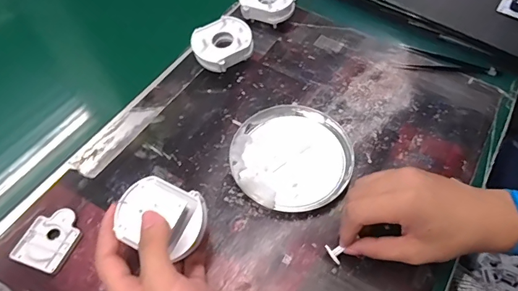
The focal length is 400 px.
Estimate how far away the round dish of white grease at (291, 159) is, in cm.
42.5
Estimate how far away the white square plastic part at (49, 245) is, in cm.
36.2
